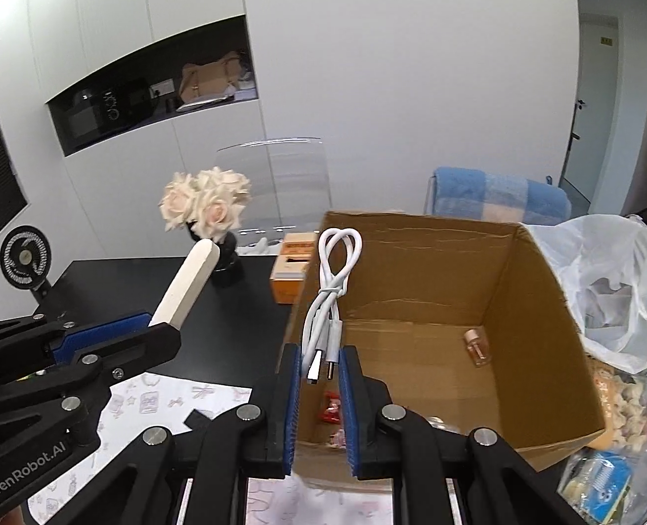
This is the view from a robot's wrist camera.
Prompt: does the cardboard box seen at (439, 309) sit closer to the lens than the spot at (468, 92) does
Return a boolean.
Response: true

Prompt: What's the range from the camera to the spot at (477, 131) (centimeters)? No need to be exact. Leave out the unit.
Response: 109

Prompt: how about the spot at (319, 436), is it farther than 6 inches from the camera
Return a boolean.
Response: true

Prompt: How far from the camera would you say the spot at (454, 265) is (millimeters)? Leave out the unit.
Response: 403

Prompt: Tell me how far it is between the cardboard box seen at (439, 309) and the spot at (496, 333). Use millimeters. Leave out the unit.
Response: 101

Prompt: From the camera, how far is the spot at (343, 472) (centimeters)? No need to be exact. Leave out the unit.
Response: 21

